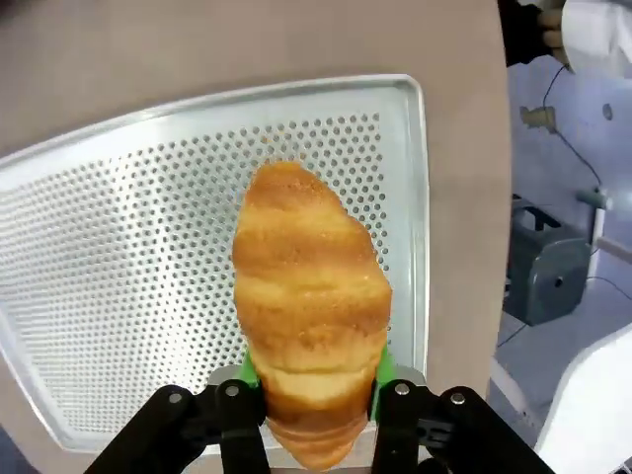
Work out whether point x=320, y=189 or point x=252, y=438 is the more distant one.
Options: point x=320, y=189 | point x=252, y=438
point x=320, y=189
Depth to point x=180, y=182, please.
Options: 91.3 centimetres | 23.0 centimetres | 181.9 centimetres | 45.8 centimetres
23.0 centimetres
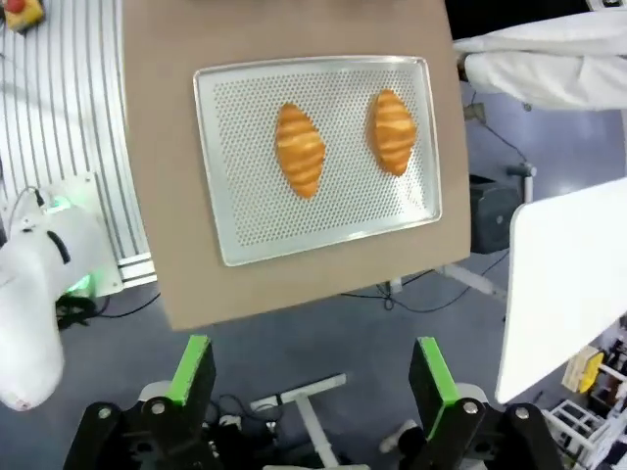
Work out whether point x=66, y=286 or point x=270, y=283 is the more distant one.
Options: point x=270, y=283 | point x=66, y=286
point x=270, y=283
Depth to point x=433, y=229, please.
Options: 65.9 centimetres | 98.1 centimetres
65.9 centimetres
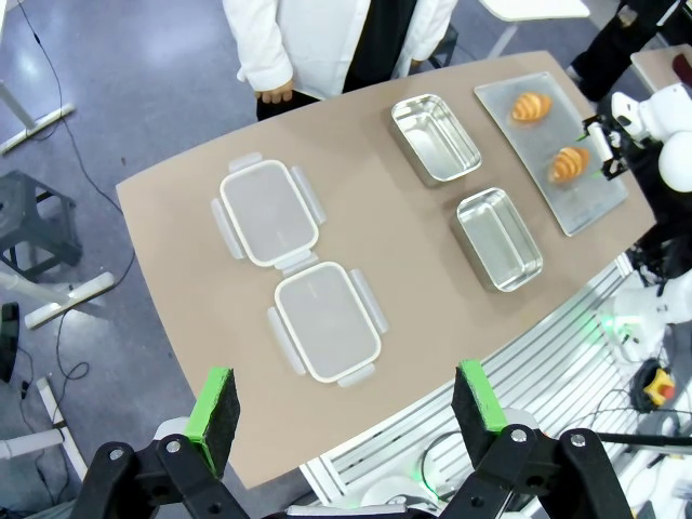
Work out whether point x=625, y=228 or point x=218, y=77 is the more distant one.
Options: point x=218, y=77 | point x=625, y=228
point x=218, y=77
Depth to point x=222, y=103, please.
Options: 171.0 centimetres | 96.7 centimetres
171.0 centimetres
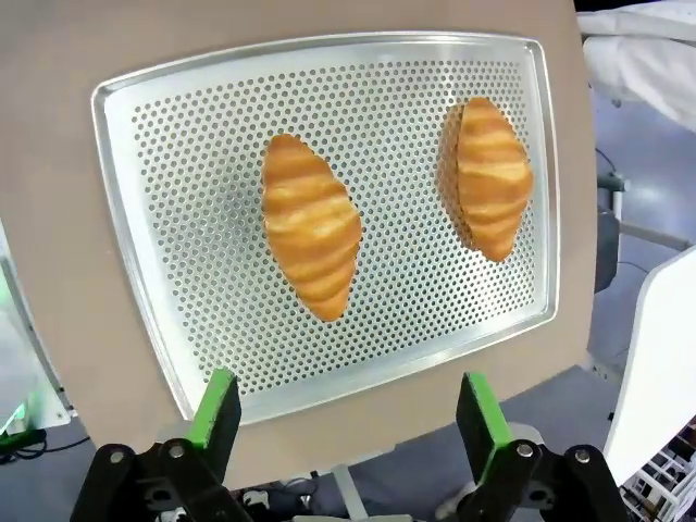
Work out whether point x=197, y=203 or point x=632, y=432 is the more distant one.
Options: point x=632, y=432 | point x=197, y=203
point x=632, y=432
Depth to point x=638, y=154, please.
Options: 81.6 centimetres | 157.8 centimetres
157.8 centimetres
